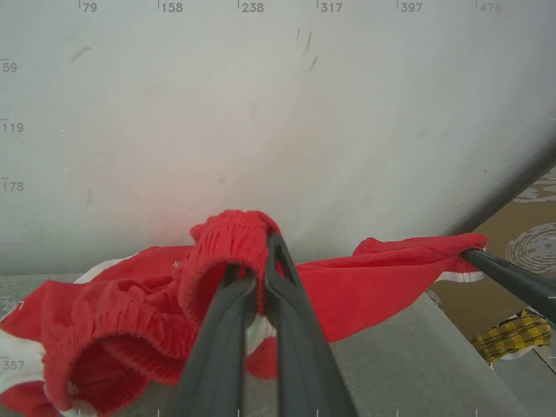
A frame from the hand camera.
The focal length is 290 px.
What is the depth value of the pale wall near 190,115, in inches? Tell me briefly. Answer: Estimated at 9.5 inches.
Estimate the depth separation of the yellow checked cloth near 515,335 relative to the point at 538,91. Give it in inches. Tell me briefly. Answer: 25.2 inches more distance.
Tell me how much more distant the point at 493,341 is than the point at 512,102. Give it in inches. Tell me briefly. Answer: Around 27.2 inches, I think.
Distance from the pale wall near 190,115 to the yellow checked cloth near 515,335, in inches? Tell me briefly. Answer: About 57.4 inches.
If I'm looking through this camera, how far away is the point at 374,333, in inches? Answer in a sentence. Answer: Its depth is about 13.2 inches.
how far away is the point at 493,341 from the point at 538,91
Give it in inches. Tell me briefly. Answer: Looks like 42.7 inches.
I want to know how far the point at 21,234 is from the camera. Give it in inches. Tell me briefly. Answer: Maybe 10.1 inches.
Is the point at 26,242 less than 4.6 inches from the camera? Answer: nope
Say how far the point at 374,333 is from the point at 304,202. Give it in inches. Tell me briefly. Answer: roughly 7.6 inches
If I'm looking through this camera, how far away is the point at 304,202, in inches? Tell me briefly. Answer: 16.7 inches or so.
